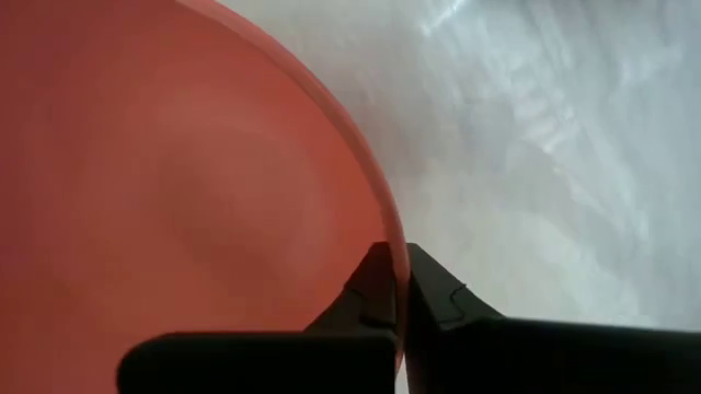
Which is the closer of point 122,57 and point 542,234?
point 122,57

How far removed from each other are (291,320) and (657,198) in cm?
17.2

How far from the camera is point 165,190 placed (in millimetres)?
138

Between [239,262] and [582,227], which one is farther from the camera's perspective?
[582,227]

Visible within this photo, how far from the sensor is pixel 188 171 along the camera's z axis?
13.5 centimetres

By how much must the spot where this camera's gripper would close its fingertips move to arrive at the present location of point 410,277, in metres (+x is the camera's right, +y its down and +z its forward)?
(0.002, -0.001, -0.028)

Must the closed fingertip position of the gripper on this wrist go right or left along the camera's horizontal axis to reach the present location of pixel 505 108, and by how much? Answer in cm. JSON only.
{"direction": "right", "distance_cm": 5.3}

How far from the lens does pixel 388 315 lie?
2.51 inches

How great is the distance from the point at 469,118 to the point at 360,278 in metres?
0.10

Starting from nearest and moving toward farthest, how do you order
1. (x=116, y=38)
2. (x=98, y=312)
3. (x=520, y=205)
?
1. (x=116, y=38)
2. (x=98, y=312)
3. (x=520, y=205)

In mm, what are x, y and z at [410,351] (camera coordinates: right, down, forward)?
(13, 34, 78)

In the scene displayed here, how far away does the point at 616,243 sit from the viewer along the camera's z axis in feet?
0.56

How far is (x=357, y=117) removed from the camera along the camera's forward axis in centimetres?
14.9

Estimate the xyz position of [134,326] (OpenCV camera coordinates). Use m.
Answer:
(-0.087, 0.050, 0.139)

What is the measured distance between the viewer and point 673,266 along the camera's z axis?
17.4 centimetres

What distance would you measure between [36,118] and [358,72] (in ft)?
0.38

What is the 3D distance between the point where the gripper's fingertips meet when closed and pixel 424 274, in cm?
2.8

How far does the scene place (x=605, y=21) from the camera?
0.445ft

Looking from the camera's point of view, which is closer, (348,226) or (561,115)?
(348,226)

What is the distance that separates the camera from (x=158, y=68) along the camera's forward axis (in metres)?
0.12

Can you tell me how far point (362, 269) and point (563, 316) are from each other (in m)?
0.16

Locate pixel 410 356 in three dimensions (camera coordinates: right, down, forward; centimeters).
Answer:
(1.3, 3.5, 7.9)

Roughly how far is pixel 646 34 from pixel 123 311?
0.764 ft

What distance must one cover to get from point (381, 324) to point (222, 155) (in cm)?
9.7

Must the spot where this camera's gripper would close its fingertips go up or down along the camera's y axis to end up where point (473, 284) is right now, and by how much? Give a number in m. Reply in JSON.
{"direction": "down", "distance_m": 0.024}

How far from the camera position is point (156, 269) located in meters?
0.14

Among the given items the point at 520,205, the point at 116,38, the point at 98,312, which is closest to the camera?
the point at 116,38
